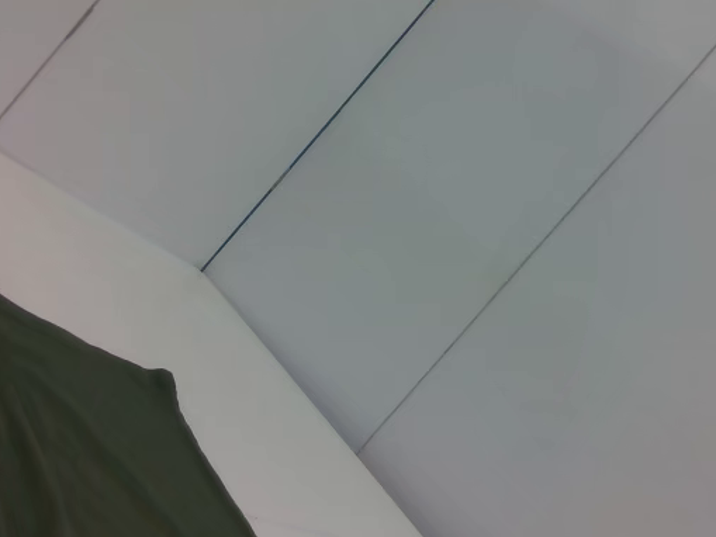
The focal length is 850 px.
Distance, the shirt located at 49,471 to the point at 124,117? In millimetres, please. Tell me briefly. Somewhere around 680 mm.
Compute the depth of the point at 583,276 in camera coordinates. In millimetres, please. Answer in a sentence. I'd estimate 1032 mm.
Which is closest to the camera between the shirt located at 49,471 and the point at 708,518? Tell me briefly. The shirt located at 49,471, it seems.
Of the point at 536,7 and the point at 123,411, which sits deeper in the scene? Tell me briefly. The point at 536,7, by depth.
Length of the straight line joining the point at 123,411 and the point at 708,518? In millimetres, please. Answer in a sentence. That's roughly 607 mm.
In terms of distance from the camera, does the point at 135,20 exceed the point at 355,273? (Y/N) N
